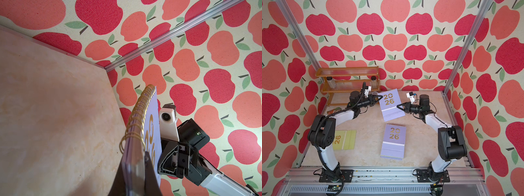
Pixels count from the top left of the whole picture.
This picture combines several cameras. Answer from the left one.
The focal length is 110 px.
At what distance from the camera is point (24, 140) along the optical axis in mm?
213

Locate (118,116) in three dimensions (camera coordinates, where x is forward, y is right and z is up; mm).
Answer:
(647, -74, -102)

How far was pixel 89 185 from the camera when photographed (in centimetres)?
31.5

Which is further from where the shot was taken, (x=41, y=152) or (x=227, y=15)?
(x=227, y=15)

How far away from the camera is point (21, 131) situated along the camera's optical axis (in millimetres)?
213

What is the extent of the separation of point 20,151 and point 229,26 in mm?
963

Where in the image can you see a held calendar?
(151, 119)

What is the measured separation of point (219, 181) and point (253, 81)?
60.9 cm

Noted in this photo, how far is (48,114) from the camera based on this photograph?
274 mm

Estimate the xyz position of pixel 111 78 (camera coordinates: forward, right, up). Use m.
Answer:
(0.793, -0.137, 0.133)

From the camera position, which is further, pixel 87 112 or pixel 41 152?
pixel 87 112

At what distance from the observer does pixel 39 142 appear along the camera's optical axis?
0.236 metres

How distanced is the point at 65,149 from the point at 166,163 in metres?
0.248

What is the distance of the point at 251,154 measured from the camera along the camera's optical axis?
60.3 cm

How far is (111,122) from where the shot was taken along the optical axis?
1.808 ft

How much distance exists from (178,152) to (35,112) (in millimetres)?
324

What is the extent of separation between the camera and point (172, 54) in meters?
0.680

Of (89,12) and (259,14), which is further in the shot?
(259,14)
